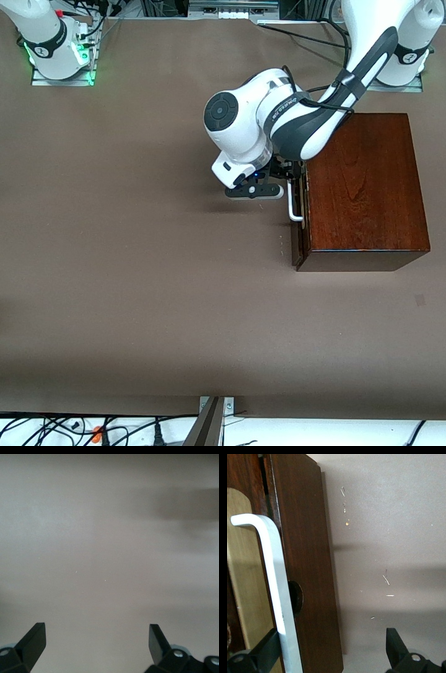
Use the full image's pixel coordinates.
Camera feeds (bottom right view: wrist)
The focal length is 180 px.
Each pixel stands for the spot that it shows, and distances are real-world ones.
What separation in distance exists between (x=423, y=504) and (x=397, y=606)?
0.145 meters

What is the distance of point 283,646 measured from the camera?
0.139m

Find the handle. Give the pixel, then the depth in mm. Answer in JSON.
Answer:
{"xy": [273, 582], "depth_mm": 131}

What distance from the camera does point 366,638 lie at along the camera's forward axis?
28.4 centimetres

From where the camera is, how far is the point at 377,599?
265 millimetres

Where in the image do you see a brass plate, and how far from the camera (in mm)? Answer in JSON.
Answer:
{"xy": [241, 568], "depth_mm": 141}

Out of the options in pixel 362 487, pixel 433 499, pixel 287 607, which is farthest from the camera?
pixel 362 487

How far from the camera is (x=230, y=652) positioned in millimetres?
132

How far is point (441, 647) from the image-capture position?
9.44 inches

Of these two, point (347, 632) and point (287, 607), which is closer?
point (287, 607)

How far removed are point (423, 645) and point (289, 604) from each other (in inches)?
8.47

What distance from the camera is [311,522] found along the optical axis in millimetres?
227

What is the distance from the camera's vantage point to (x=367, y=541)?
255 millimetres

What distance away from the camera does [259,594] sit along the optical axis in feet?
0.508

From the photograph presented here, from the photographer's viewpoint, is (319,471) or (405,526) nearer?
(405,526)

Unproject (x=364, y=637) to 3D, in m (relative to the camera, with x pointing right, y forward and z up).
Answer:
(0.046, 0.286, -0.121)

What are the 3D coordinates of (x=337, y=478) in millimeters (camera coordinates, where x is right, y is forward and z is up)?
(2, 256, 122)

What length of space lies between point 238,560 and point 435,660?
11.13 inches

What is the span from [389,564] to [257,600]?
174 mm
